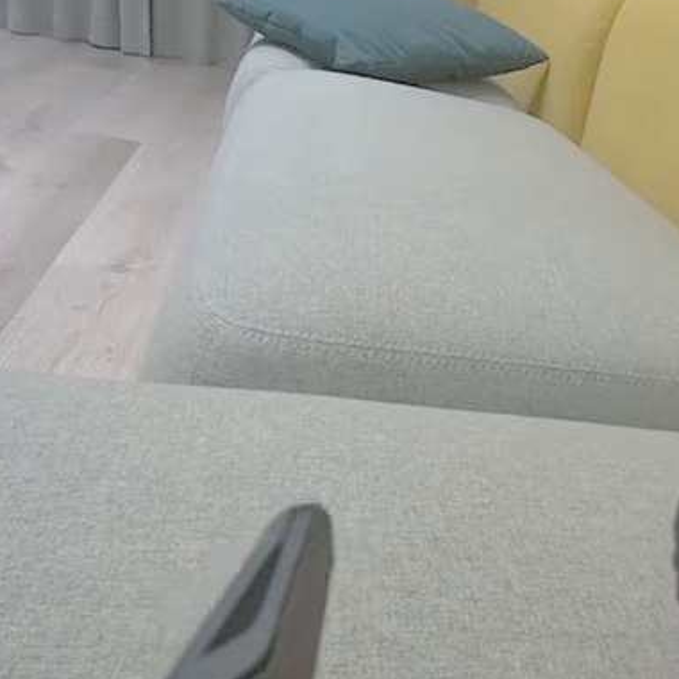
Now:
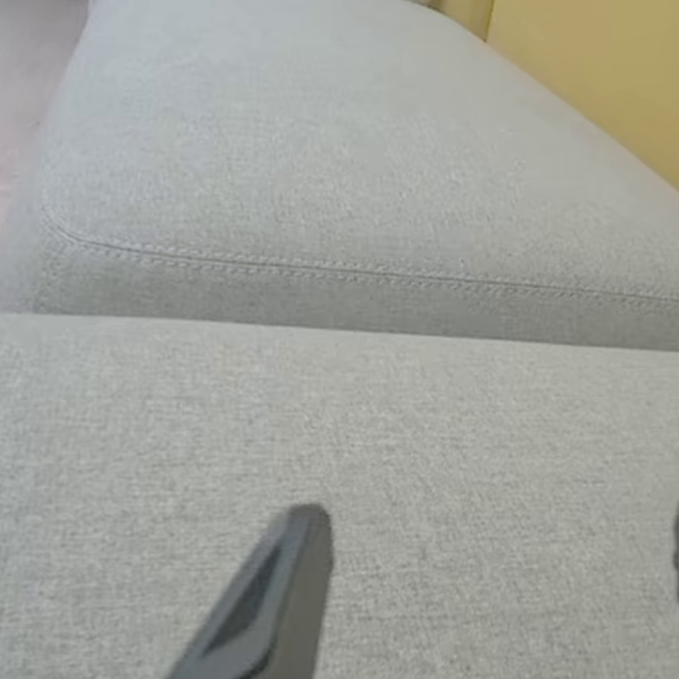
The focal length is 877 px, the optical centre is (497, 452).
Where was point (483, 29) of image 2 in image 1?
[577, 134]
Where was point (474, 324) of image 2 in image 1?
[557, 406]
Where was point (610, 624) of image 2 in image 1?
[651, 648]
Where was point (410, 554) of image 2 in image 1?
[497, 585]
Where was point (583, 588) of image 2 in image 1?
[632, 621]
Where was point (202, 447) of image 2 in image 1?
[340, 496]
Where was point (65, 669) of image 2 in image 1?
hidden
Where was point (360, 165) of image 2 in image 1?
[464, 265]
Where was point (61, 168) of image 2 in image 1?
[215, 262]
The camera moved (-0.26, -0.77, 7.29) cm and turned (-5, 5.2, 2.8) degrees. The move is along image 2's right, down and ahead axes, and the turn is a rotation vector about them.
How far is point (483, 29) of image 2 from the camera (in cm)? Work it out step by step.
In image 1: (577, 134)
Lens distortion: small
With the camera's turn undone = (577, 134) rotated by (5, -5.2, -2.8) degrees = (481, 44)
Shift in y = 44 - 29 = 15 px
Pixels from centre = 44 - 452 = -408 px
Depth = (focal length * move down - pixels from centre * move ahead) / shift = (877 * (-0.77) - (-408) * 7.29) / 15 = (-675.29 - (-2974.32)) / 15 = 2299.03 / 15 = 153.3 cm
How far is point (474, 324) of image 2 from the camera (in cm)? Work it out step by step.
In image 1: (557, 406)
Lens distortion: small
With the camera's turn undone = (557, 406) rotated by (5, -5.2, -2.8) degrees = (473, 328)
Shift in y = 328 - 324 = 4 px, too small to triangulate
Depth ~ 56.1 cm
